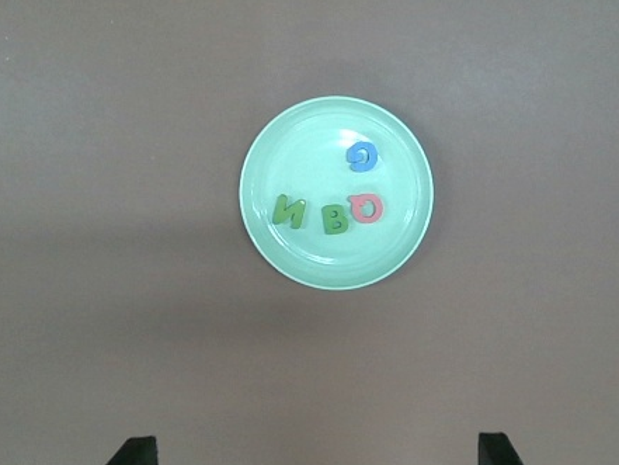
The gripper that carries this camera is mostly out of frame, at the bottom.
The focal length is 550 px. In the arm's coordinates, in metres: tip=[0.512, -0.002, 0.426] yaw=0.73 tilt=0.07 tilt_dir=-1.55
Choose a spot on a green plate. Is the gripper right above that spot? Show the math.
Green plate: pixel (337, 174)
Spot straight below the gripper: (358, 234)
Error right in the image ≈ -0.021 m
Error up in the image ≈ 0.063 m
Image right, in the arm's axes = (cos(yaw), sin(yaw)) = (cos(0.73), sin(0.73)) = (0.745, 0.667)
Image up, in the arm's axes = (-sin(yaw), cos(yaw)) = (-0.667, 0.745)
Move = error right · image right + error up · image up = -0.021 · (0.745, 0.667) + 0.063 · (-0.667, 0.745) = (-0.058, 0.033) m
New position = tip + move = (0.512, -0.002) + (-0.058, 0.033) = (0.454, 0.031) m
Distance to move = √((-0.058)² + 0.033²) = 0.067 m
Lined up (within 0.02 m)? 0.067 ≥ 0.02, so no
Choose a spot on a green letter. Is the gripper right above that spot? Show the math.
Green letter: pixel (284, 210)
Spot straight below the gripper: (358, 234)
Error right in the image ≈ -0.079 m
Error up in the image ≈ 0.028 m
Image right, in the arm's axes = (cos(yaw), sin(yaw)) = (cos(0.73), sin(0.73)) = (0.745, 0.667)
Image up, in the arm's axes = (-sin(yaw), cos(yaw)) = (-0.667, 0.745)
Move = error right · image right + error up · image up = -0.079 · (0.745, 0.667) + 0.028 · (-0.667, 0.745) = (-0.078, -0.032) m
New position = tip + move = (0.512, -0.002) + (-0.078, -0.032) = (0.434, -0.034) m
Distance to move = √((-0.078)² + (-0.032)²) = 0.084 m
Lined up (within 0.02 m)? 0.084 ≥ 0.02, so no
